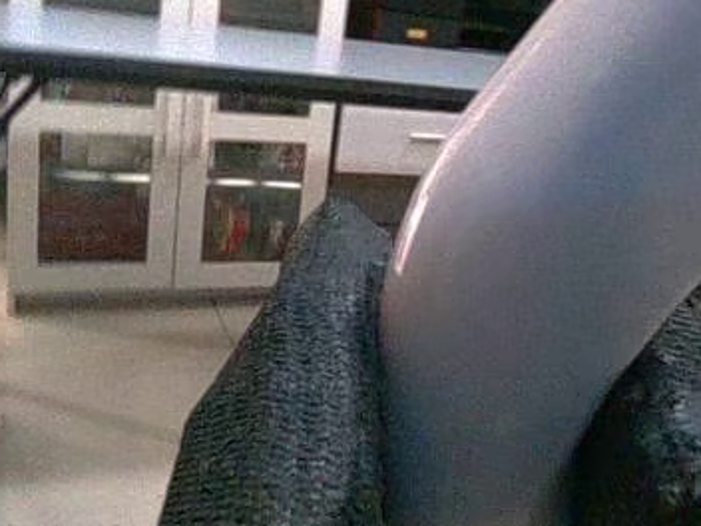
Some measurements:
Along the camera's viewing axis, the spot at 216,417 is 6.1 centimeters out.
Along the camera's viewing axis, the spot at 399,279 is 7.0 centimeters out.
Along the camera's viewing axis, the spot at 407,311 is 6.9 centimeters out.
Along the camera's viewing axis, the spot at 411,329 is 6.8 centimeters out.
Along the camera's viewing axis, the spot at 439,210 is 6.6 centimeters out.
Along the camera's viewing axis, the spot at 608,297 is 6.1 centimeters out.
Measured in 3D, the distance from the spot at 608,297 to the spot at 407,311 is 1.7 centimeters.
